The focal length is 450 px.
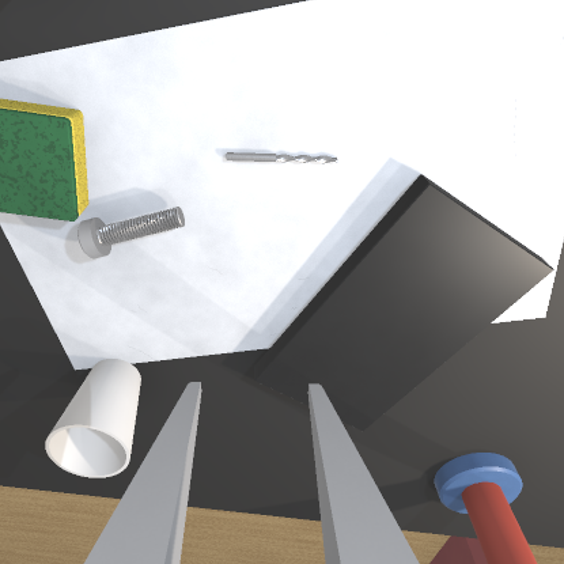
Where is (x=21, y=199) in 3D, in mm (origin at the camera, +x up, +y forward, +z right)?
(58, 299, -183)

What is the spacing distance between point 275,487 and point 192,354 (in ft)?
0.758

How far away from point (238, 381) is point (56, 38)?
32.3 cm

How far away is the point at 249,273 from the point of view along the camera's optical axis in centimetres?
37.5

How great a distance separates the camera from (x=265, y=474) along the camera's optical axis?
0.530 meters

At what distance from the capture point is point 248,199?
339 millimetres

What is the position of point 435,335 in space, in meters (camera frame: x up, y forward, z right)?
(-0.045, 0.392, 0.130)

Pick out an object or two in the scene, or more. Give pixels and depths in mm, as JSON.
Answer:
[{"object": "box", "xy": [401, 306], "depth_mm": 374}, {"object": "bolt", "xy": [103, 235], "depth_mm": 326}, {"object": "cup", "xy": [103, 412], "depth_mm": 360}]

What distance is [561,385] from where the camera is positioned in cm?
46.2

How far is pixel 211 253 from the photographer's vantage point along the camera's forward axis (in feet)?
1.191

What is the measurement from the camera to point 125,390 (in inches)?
15.54

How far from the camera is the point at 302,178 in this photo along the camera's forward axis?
332mm

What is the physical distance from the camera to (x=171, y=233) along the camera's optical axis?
351 mm
